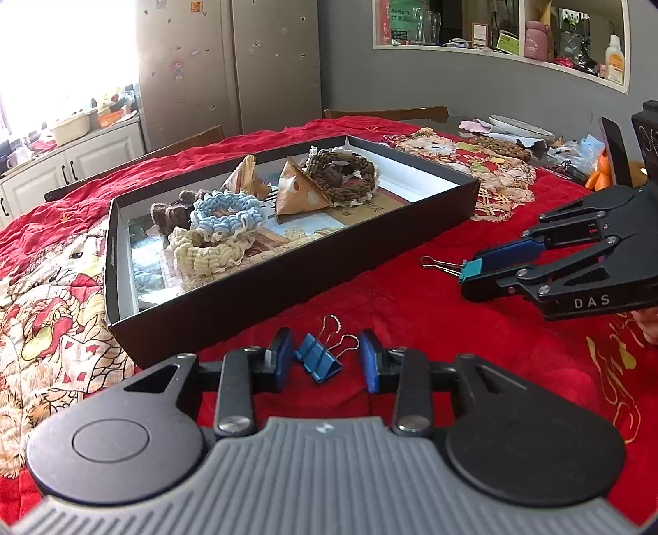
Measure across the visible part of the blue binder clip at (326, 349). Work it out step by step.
Real size ≈ 2.1 cm
Endpoints: (313, 336), (342, 364)
Apparent size = √((342 − 313)² + (364 − 336)²) = 40 px
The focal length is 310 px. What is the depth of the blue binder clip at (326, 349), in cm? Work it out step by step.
Depth = focal length × real size / apparent size = 310 × 2.1 / 40 = 16.3 cm
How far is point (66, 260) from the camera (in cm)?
24.0
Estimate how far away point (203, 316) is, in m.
0.16
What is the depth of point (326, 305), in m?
0.19
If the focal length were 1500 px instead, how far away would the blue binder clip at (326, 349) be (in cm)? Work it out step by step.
Depth = focal length × real size / apparent size = 1500 × 2.1 / 40 = 78.8 cm
